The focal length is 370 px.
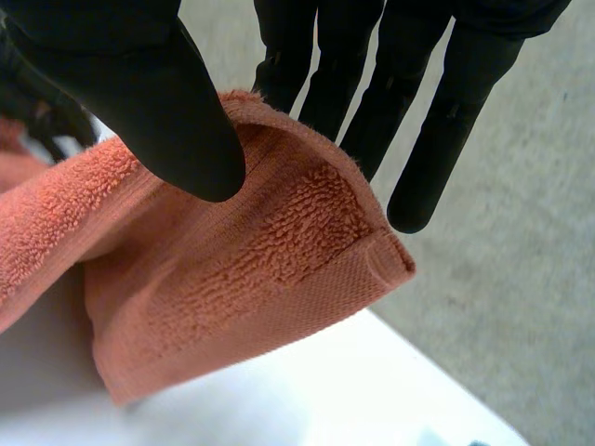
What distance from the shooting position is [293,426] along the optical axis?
13.70 inches

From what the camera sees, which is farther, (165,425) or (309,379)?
(309,379)

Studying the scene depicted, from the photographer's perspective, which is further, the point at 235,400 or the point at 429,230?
the point at 429,230

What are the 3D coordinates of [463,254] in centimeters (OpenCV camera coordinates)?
(27.5, 5.6, 59.2)

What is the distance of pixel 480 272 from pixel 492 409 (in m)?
0.23

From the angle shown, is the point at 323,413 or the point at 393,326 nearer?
the point at 323,413

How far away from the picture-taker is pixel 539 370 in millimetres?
569

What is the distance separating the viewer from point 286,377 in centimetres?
39.4

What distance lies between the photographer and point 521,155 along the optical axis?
53.6 cm

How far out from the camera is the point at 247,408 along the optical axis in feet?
1.10

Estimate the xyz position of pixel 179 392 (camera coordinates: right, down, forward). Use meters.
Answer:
(-0.098, 0.148, 0.312)

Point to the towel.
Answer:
(261, 269)

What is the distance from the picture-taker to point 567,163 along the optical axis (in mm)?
513

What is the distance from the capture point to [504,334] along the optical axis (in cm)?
58.3

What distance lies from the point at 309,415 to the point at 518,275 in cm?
40.1

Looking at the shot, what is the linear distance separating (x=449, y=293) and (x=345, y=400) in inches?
11.44

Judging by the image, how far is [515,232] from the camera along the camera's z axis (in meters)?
0.56

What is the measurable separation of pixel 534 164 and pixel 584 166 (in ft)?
0.20
